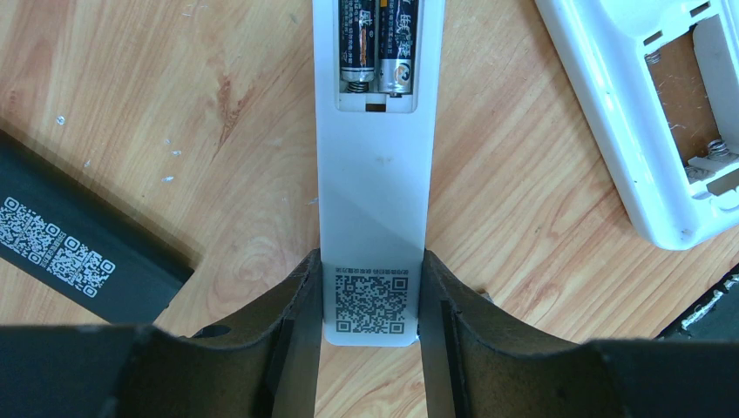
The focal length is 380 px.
Q1. Find out if the point at [525, 400] is farther than 12 centimeters from the camera
Reply YES or NO.
A1. NO

Q2. Find out if the point at [690, 125] is farther than 6 centimeters from the camera
Reply YES or NO.
A2. YES

Q3. Find out if the point at [624, 161] is farther than 5 centimeters from the camera
Reply YES or NO.
A3. YES

Q4. Find out if the point at [386, 296] is farther than 6 centimeters from the camera
Reply YES or NO.
A4. YES

Q5. Find out if the point at [449, 252] is farther than 27 centimeters from the camera
Reply YES or NO.
A5. NO

Q6. Find out if the point at [309, 338] is farther than 4 centimeters from the camera
Reply YES or NO.
A6. YES

